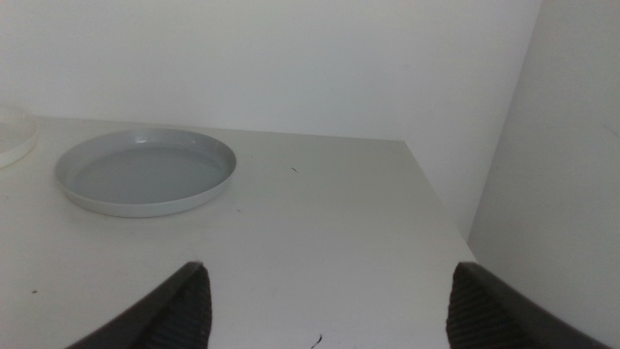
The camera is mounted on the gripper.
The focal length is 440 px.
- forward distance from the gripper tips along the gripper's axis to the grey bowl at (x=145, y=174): 365 mm.
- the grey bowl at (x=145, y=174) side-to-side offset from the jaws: Left 194 mm.
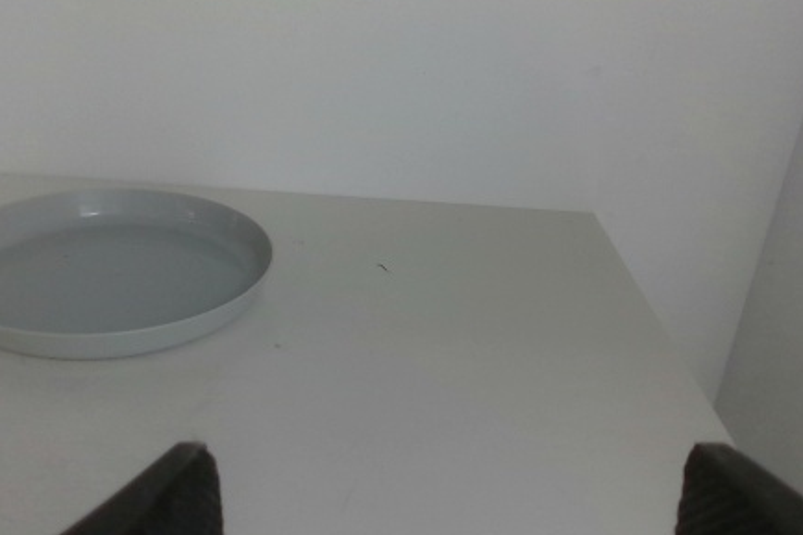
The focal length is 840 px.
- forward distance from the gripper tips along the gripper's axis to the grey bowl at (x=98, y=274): 366 mm.
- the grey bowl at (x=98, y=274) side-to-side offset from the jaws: Left 193 mm.
